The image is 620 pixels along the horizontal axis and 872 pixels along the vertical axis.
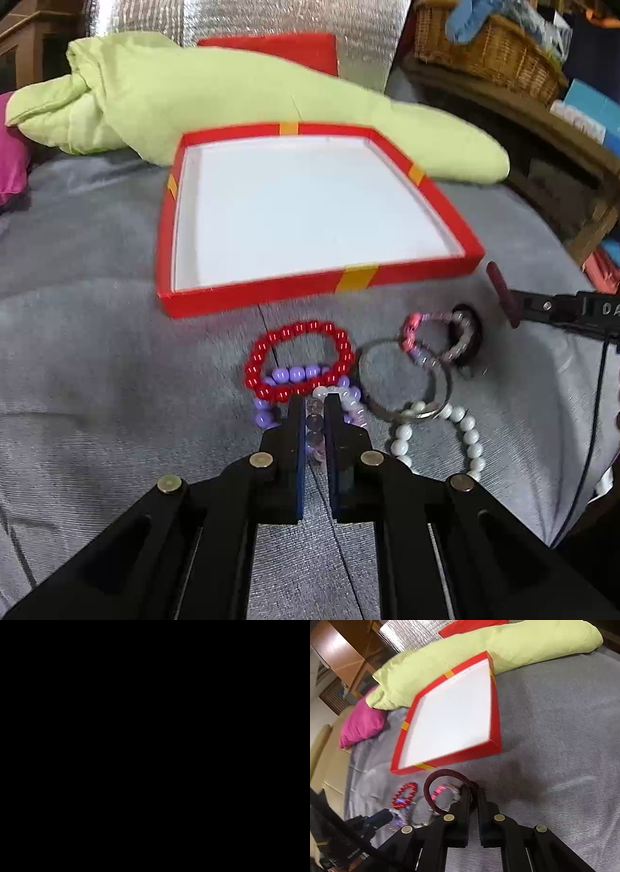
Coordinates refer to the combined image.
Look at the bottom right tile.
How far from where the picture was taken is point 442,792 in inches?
7.33

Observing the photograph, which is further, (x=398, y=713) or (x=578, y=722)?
(x=398, y=713)

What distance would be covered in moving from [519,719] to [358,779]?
28.92 inches

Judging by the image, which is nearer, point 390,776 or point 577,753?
point 577,753

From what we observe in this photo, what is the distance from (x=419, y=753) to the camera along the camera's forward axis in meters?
0.27

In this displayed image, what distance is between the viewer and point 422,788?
216 millimetres

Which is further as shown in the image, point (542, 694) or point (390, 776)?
point (390, 776)

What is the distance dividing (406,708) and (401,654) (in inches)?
10.38

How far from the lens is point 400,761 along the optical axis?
0.31 metres

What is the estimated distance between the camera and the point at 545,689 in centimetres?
18.7

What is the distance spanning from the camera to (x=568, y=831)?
0.256 ft

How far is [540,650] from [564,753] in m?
0.25

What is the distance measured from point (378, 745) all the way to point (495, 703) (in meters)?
0.59

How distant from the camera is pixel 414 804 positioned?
0.674 ft

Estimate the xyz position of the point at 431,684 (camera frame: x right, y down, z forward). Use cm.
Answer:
(-10.4, -18.6, 36.8)

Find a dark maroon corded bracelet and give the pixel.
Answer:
(430,779)

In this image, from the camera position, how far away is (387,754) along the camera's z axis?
396 mm

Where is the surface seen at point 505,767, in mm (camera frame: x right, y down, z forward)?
(48, 25, 154)
